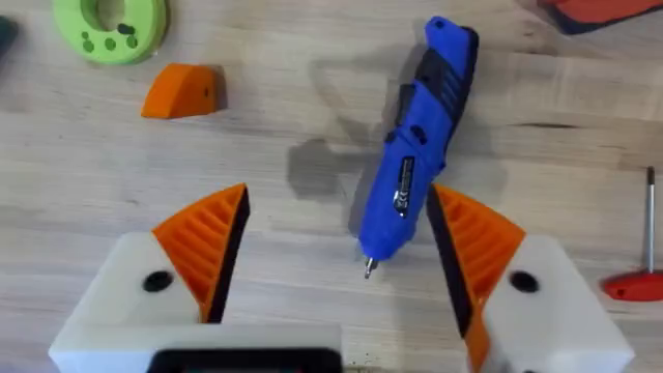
[request] Check which of point 420,312 and the lime-green disc seen at 109,24 is farther from the camera.
[reply] point 420,312
[request] Please tell me the depth of the blue screwdriver seen at 414,176 as seen from the camera.
[reply] 12.0 in
[request] Point 617,154 is how far from the camera?
[reply] 13.2 in
[request] I'm wondering how far point 386,58 is from point 600,88.
[reply] 7.2 in
[request] Please report the distance between the lens and point 386,58.
[reply] 12.8 in
[request] How far apart, point to point, are the blue screwdriver seen at 414,176 and the lime-green disc seen at 109,24?
[reply] 11.5 in
